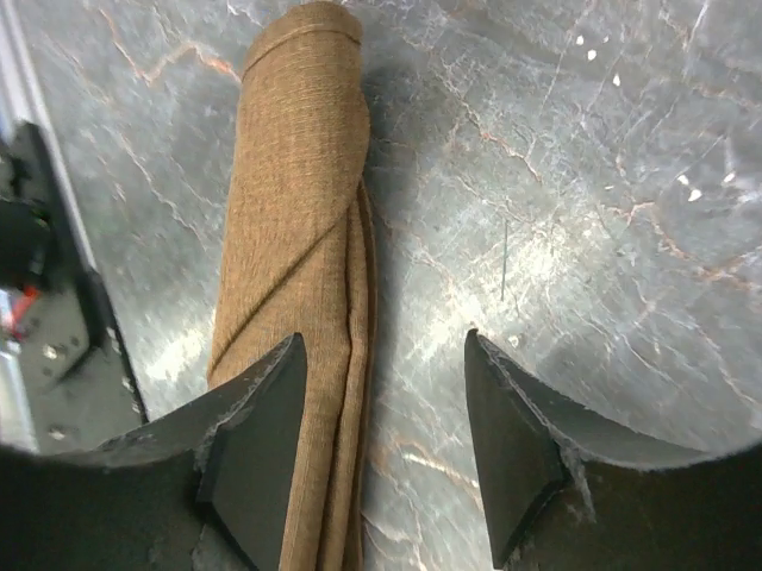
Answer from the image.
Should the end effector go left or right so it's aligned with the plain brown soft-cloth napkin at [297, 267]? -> Left, as far as I can tell.
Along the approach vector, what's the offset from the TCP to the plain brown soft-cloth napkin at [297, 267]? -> Roughly 2.1 in.
